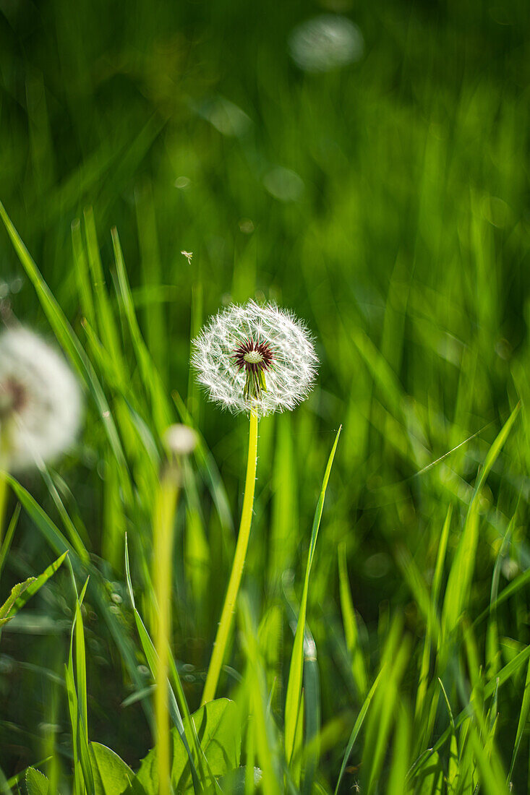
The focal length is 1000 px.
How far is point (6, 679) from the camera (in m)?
0.412
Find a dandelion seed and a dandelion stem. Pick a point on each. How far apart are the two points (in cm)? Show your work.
Dandelion seed: at (254, 359), depth ≈ 35.1 cm
Dandelion stem: at (235, 567), depth ≈ 35.6 cm
Difference in the image plane ≈ 7.4 cm
Depth difference = 35.6 - 35.1 = 0.5 cm
Straight-line distance = √(difference in the image plane² + depth difference²) = √(7.4² + 0.5²) = 7.4 cm
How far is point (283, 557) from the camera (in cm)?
43.2
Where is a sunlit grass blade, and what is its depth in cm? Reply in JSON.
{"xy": [301, 624], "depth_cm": 34.1}
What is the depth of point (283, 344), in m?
0.372
